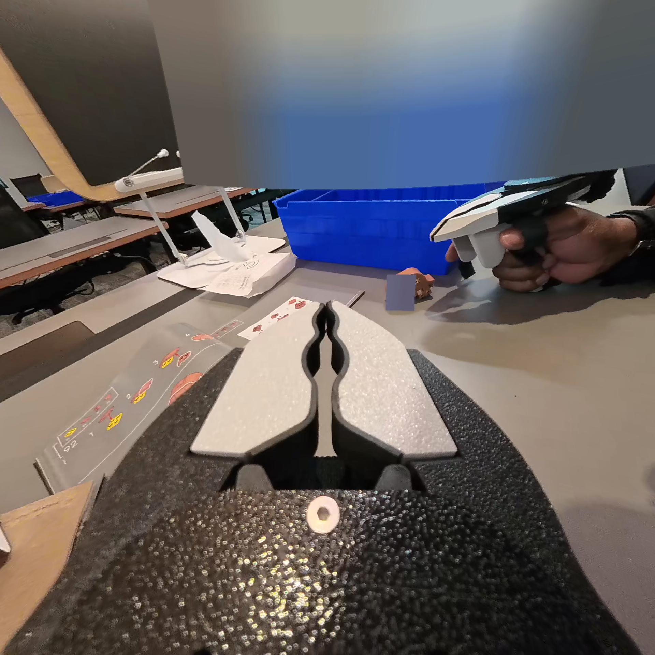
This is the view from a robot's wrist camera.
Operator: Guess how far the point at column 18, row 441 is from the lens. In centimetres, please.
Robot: 24.9 cm
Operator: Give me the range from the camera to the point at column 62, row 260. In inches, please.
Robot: 48.4 in
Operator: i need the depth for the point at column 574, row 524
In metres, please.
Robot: 0.149 m
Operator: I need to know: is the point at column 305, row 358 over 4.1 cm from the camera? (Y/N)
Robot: Y
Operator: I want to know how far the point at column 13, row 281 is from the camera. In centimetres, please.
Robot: 113.4 cm
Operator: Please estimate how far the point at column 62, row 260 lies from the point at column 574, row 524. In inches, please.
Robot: 69.0 in
